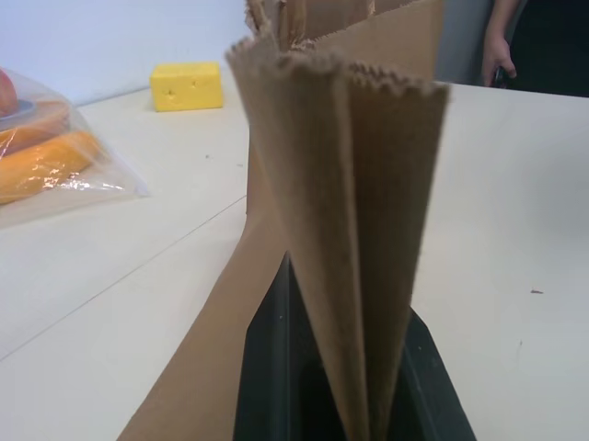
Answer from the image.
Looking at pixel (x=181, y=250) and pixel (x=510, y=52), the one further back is pixel (x=510, y=52).
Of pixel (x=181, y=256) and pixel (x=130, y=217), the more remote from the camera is pixel (x=130, y=217).
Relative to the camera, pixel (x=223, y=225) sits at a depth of 11.3 inches.
